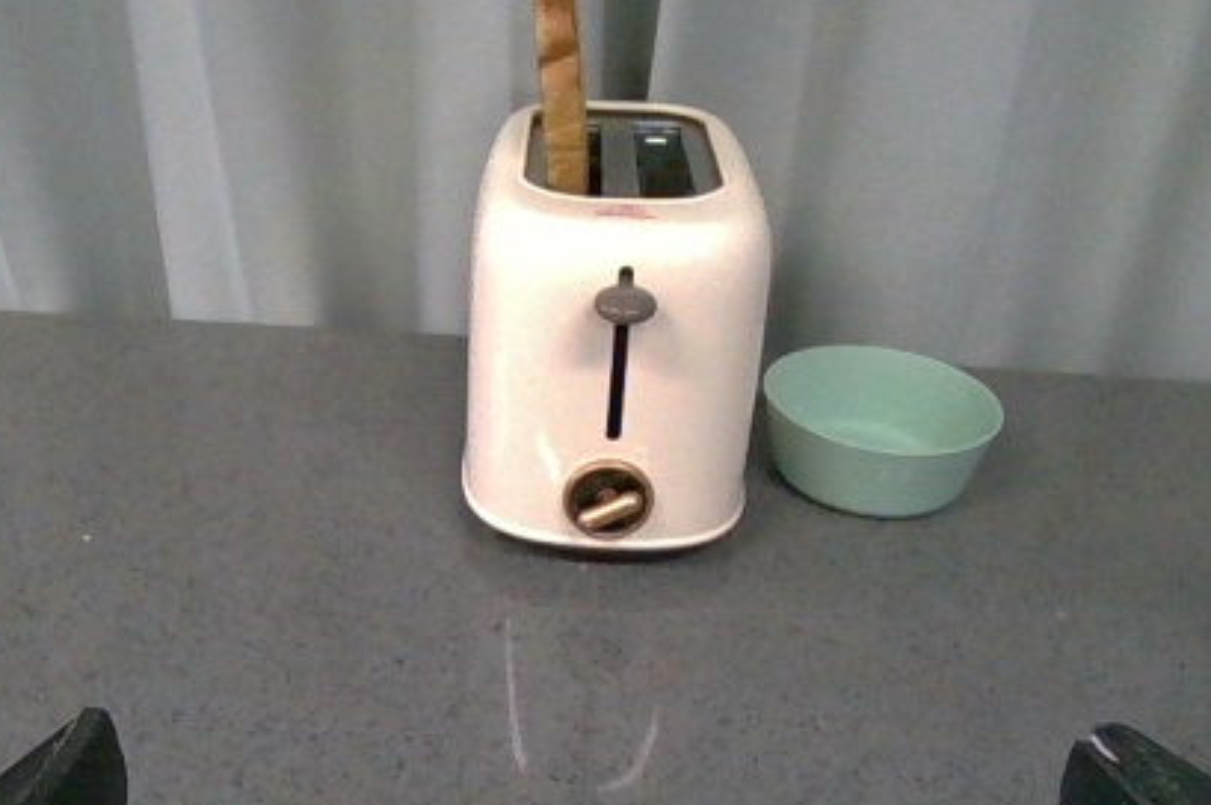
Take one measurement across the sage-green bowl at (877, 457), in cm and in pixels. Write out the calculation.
Physical size ≈ 11.3 cm
Opposite edges: (771, 432), (999, 432)
Size in pixels = 999 - 771 = 228 px
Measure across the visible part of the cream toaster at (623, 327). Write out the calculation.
Physical size ≈ 12.3 cm
Opposite edges: (472, 320), (762, 334)
Size in pixels = √((762 - 472)² + (334 - 320)²) = 290 px
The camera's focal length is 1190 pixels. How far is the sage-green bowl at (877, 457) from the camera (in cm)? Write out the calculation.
Distance = focal length · physical size / size in pixels = 1190 · 11.3 / 228 = 59.0 cm
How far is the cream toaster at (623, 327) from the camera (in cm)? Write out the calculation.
Distance = focal length · physical size / size in pixels = 1190 · 12.3 / 290 = 50.5 cm
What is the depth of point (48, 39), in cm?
71.8
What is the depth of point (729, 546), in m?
0.57
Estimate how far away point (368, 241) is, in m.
0.77
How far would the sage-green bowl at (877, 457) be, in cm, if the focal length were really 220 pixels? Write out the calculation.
Distance = focal length · physical size / size in pixels = 220 · 11.3 / 228 = 10.9 cm
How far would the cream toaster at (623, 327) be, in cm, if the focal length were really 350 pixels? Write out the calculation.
Distance = focal length · physical size / size in pixels = 350 · 12.3 / 290 = 14.8 cm
